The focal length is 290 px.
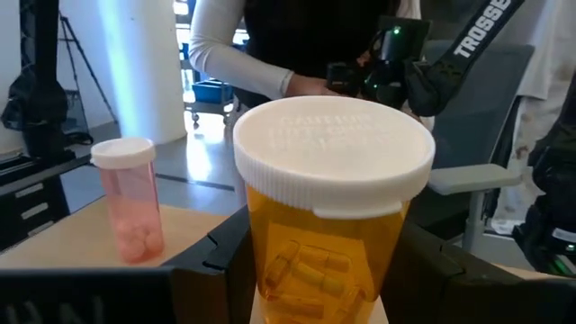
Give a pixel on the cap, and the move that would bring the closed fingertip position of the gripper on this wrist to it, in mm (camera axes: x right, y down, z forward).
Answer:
[333,148], offset (0, -23, -41)

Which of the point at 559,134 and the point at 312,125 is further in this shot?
the point at 559,134

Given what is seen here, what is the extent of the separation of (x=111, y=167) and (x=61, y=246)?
8.2 cm

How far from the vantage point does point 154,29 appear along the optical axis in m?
2.322

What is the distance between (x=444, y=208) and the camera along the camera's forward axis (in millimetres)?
714

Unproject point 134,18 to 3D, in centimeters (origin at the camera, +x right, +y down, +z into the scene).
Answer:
(-121.4, -114.9, 224.2)

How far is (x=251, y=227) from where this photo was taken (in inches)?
3.12

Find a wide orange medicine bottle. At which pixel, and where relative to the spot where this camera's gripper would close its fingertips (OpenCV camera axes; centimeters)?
[328,226], offset (-0.1, -0.5, -4.3)

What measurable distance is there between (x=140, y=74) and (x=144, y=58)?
135 millimetres

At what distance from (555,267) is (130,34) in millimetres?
2746

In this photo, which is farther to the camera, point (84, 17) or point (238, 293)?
point (84, 17)

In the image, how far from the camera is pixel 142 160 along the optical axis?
143 millimetres

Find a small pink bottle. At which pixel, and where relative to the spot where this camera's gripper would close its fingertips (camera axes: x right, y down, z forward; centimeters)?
(130, 202), offset (-9.0, -0.1, 3.6)

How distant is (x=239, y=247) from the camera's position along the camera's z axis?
0.229 ft

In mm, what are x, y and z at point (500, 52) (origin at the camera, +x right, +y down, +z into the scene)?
(539, -292, 739)

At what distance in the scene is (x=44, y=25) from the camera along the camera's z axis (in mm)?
517

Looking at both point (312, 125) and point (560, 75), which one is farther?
point (560, 75)

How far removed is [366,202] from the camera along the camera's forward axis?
0.200 feet

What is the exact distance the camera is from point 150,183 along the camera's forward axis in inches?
5.84

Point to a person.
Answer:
(262, 63)

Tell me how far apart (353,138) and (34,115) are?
747 mm
